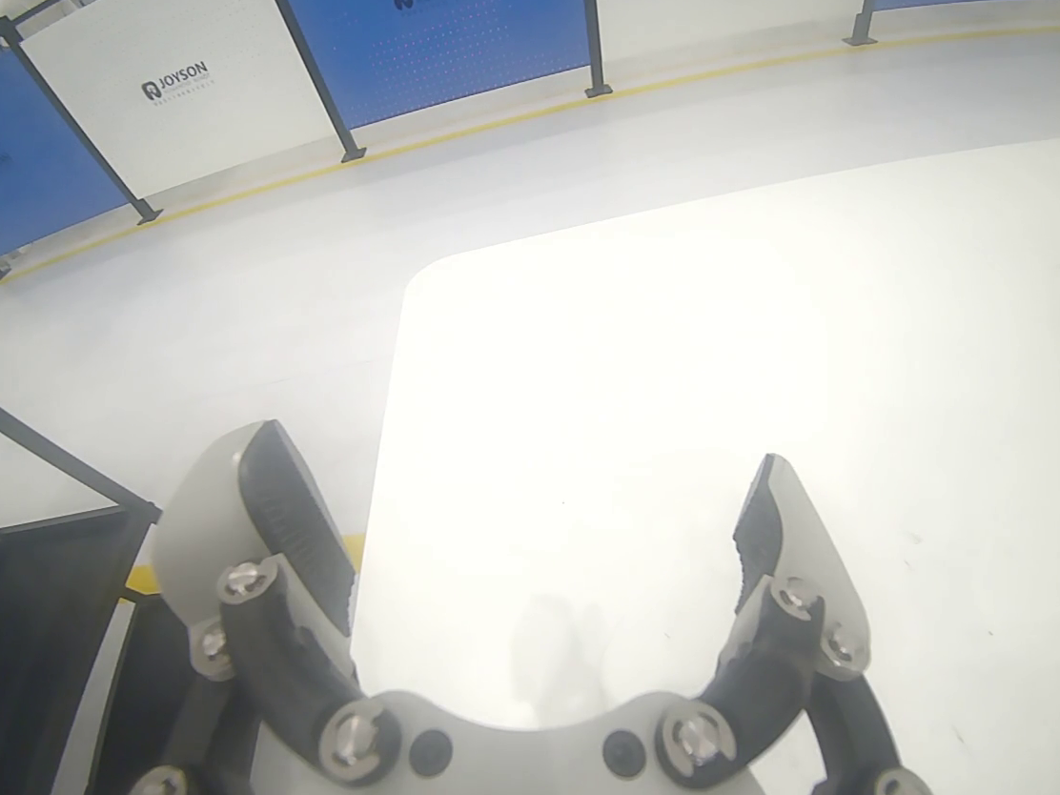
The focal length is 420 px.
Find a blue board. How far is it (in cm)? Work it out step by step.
Location: (406, 23)
Edge pixels: (302, 30), (585, 30)
Apparent span = 585 - 302 = 283 px
True span ≈ 128.4 cm
Depth = focal length × true span / apparent span = 420 × 128.4 / 283 = 190.6 cm
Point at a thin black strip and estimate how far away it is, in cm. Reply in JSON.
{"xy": [25, 438], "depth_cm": 73.3}
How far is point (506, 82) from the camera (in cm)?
208.0
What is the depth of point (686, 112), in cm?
191.7
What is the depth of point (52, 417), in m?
1.627
